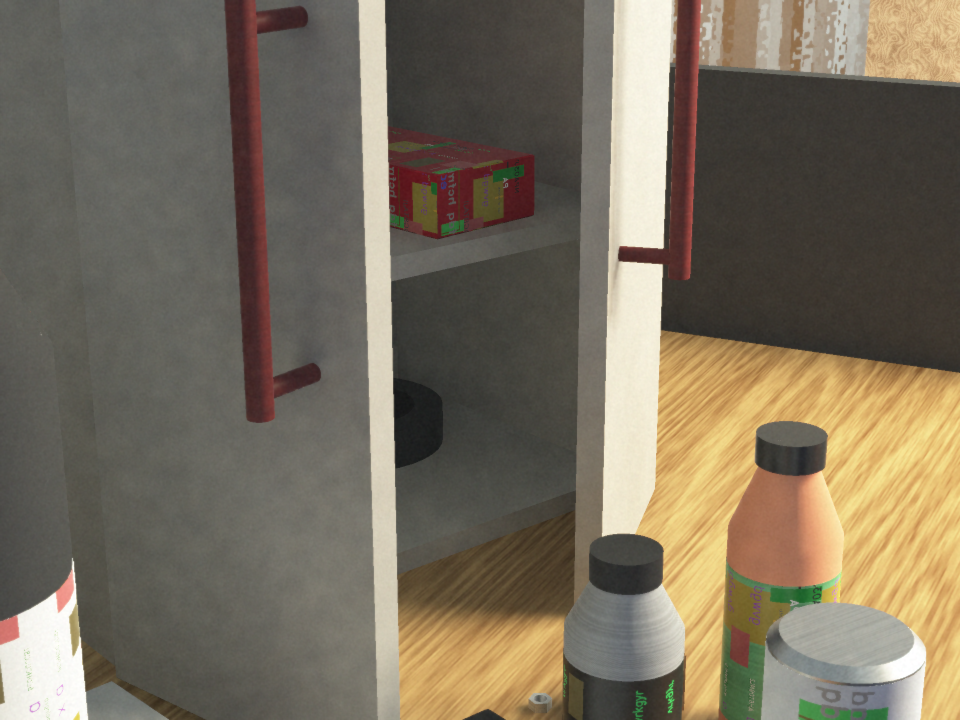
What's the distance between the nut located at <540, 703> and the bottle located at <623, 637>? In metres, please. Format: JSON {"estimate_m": 0.121}
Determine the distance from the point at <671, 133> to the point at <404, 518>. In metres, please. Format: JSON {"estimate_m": 0.457}
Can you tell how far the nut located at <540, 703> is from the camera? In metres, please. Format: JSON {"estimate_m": 0.757}
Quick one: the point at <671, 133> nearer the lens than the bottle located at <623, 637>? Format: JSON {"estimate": false}
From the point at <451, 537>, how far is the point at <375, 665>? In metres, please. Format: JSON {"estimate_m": 0.251}
